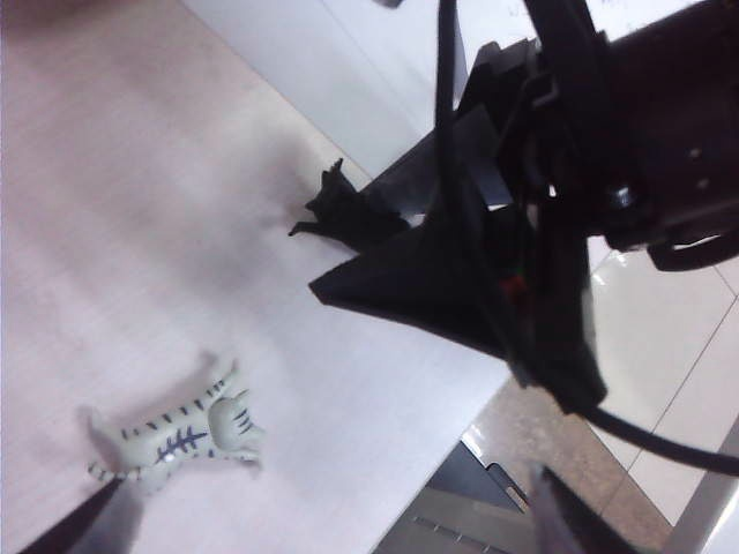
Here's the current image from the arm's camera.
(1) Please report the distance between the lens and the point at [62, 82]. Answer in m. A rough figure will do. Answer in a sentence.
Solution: The estimated depth of the point at [62, 82] from the camera is 0.20 m.
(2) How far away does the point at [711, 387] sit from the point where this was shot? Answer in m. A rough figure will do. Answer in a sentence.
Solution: The camera sees the point at [711, 387] at a depth of 1.31 m.
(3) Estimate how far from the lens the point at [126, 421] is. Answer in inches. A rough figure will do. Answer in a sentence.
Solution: The point at [126, 421] is at a depth of 7 in.
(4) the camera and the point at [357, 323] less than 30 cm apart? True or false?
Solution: True
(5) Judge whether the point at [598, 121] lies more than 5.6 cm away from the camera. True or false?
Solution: True
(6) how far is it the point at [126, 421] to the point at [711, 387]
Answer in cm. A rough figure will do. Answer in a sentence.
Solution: The segment joining the point at [126, 421] and the point at [711, 387] has a length of 146 cm.
